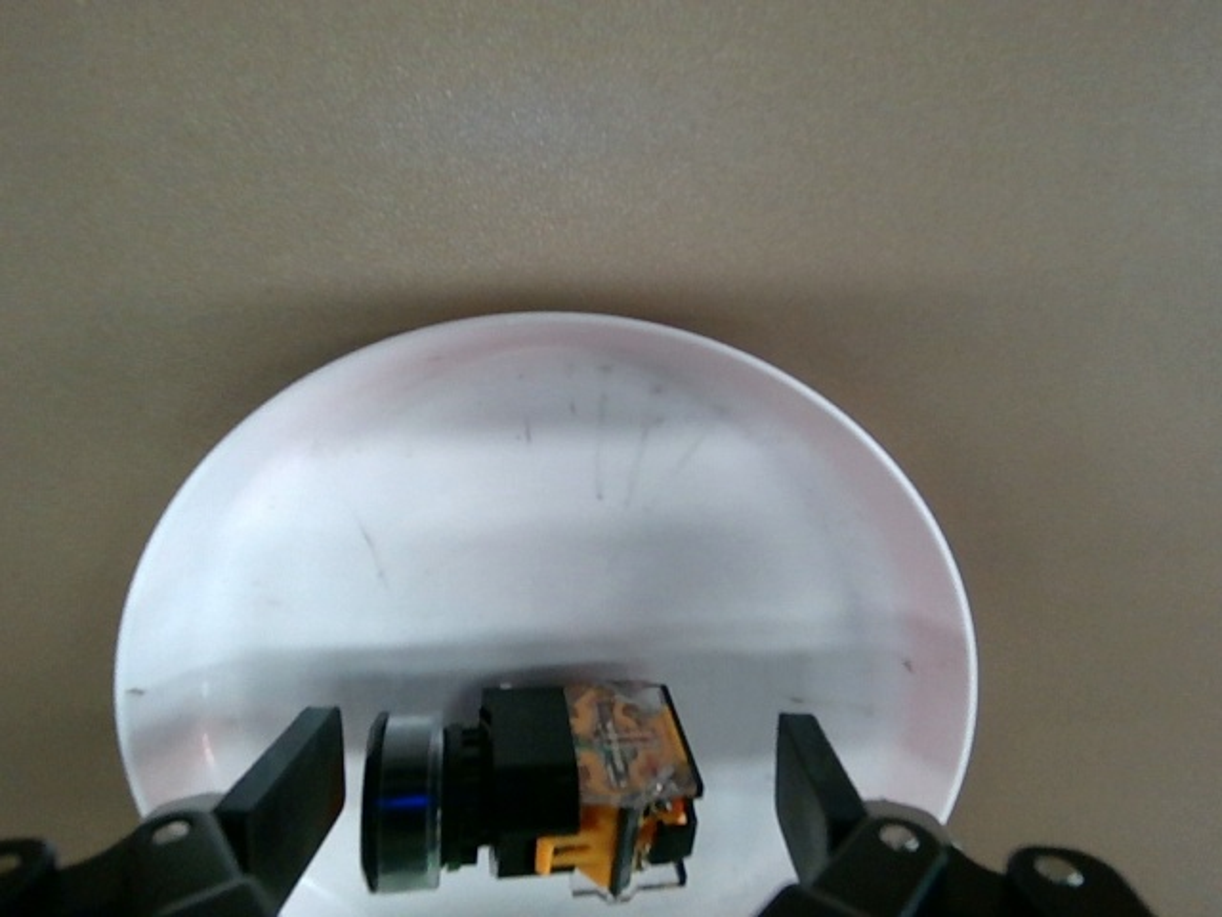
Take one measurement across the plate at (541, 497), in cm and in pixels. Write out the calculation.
True size ~ 17.4 cm
Edges: (125, 615), (969, 615)
Apparent size = 969 - 125 = 844 px
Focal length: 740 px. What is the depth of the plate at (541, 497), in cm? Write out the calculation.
Depth = focal length * true size / apparent size = 740 * 17.4 / 844 = 15.3 cm
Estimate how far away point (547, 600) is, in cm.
17.0
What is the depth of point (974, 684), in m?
0.160
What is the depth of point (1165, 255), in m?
0.155
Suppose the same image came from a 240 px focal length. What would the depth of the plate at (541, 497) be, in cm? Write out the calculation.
Depth = focal length * true size / apparent size = 240 * 17.4 / 844 = 4.9 cm
